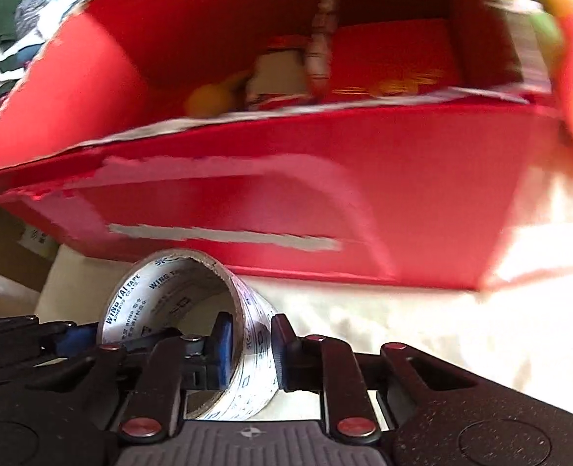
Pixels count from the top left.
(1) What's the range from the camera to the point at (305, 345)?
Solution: roughly 9.5 cm
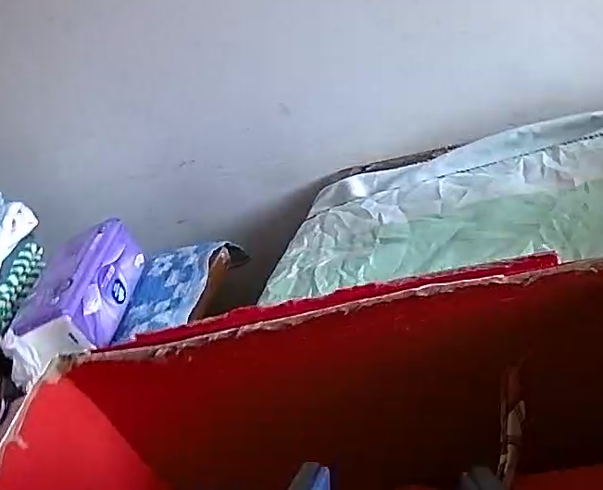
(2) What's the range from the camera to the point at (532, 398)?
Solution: roughly 26.0 cm
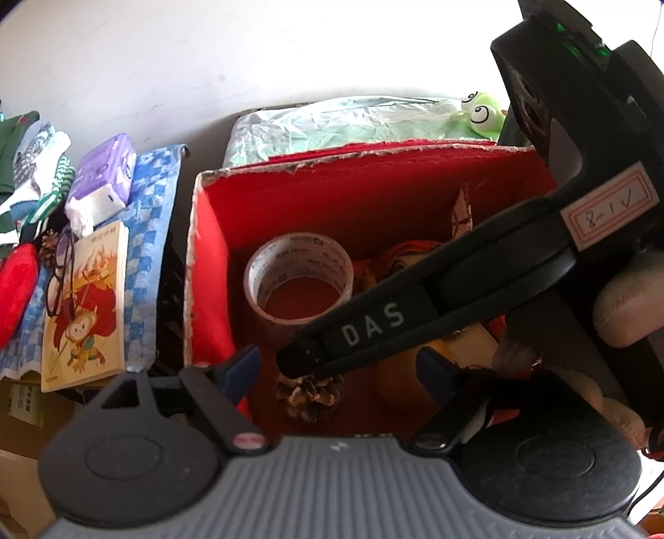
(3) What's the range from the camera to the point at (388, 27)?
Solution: roughly 42.7 cm
